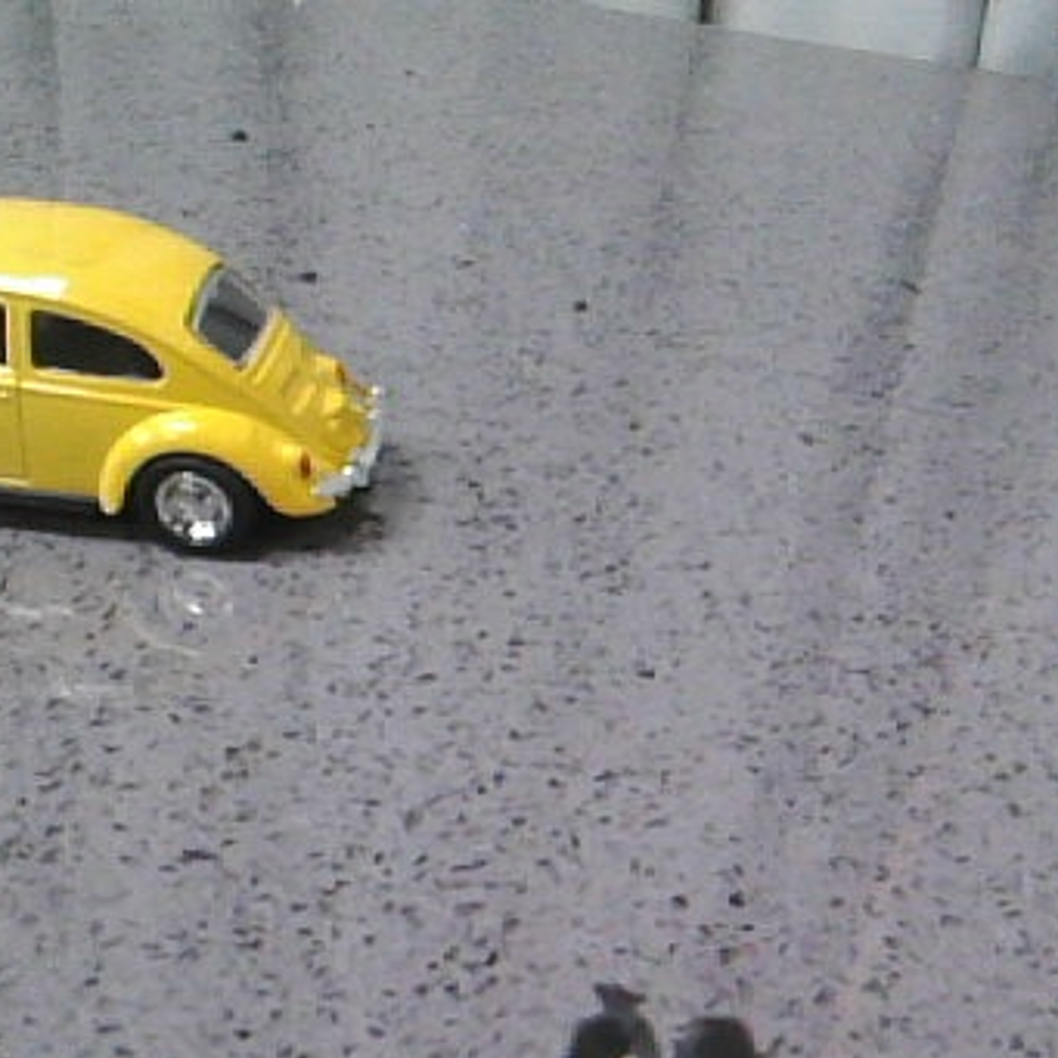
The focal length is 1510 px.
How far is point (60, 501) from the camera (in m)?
0.24
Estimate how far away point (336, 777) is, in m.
0.21
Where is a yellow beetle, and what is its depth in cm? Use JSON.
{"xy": [13, 364], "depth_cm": 22.5}
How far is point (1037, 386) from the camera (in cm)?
34.7
